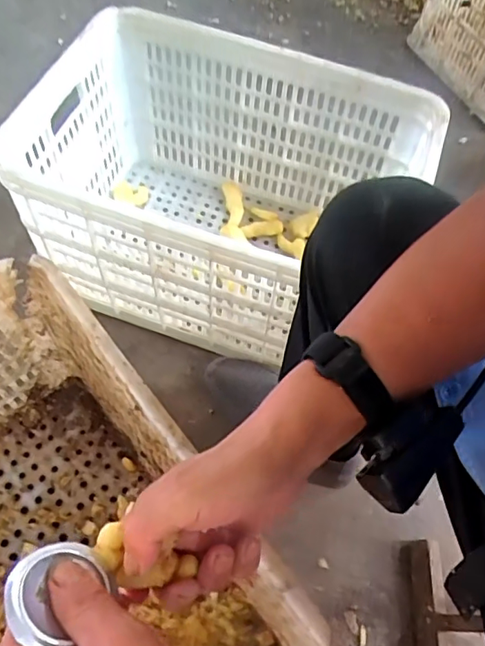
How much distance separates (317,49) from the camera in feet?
3.955

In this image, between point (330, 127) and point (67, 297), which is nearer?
point (67, 297)

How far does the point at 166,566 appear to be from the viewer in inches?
12.53

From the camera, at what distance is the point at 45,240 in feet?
2.486

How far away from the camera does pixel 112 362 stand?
52.9 cm

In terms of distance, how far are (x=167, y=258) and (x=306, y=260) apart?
0.274 meters

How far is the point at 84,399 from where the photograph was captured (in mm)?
794

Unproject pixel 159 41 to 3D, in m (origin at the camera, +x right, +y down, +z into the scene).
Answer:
(-0.120, -0.403, 0.797)

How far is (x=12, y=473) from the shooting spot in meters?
0.742

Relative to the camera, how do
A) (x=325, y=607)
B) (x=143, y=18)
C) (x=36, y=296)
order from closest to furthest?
(x=36, y=296) < (x=325, y=607) < (x=143, y=18)

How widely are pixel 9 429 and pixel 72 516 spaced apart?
0.158 meters

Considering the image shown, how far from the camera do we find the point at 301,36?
1.176 meters

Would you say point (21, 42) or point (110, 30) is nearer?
point (110, 30)

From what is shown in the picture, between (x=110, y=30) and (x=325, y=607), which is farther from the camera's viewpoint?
(x=110, y=30)

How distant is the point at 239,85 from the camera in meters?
0.823

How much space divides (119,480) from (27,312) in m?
0.262

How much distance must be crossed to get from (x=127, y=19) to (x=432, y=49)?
2.311ft

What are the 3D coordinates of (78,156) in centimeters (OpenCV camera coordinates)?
(-24.6, -24.9, 82.9)

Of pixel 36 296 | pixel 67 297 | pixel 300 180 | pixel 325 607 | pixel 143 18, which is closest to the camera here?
pixel 67 297

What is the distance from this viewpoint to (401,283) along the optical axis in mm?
323

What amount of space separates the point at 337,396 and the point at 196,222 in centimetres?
71.4

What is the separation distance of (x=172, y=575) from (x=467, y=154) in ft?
3.535

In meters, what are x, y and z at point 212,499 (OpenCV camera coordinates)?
(-0.016, 0.094, 0.287)
